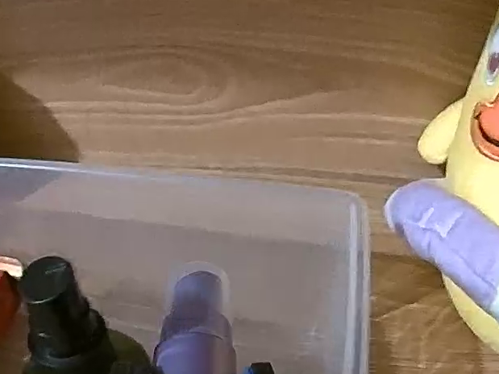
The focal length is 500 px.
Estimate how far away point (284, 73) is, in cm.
26.5
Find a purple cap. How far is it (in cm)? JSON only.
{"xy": [193, 353], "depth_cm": 11.6}
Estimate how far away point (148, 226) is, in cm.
19.9
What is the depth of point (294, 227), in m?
0.18
